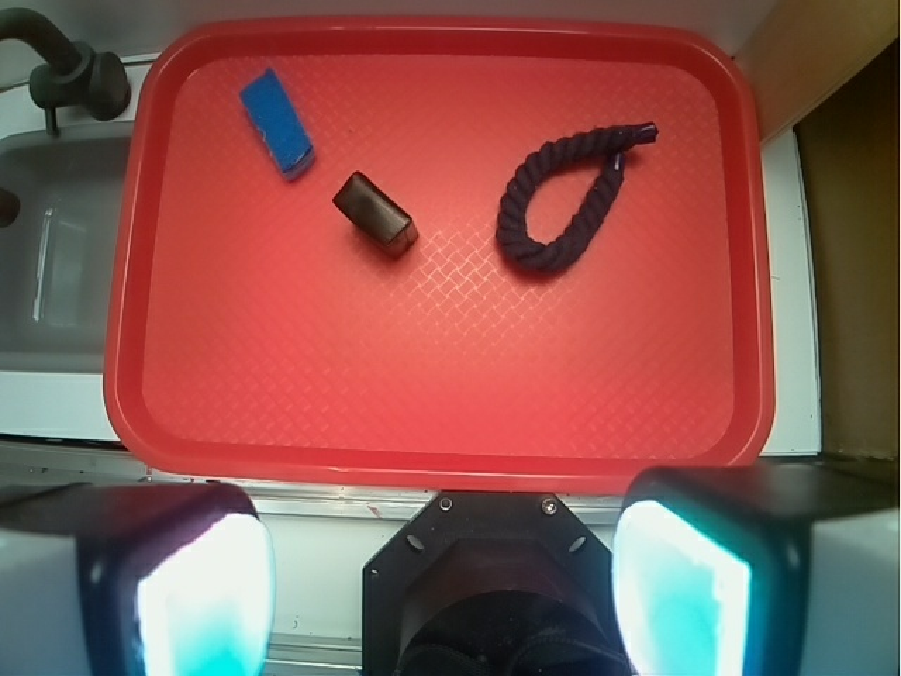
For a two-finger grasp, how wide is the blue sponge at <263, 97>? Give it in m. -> I'd say 0.026 m.
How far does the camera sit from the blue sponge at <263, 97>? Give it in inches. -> 11.8 in from the camera.
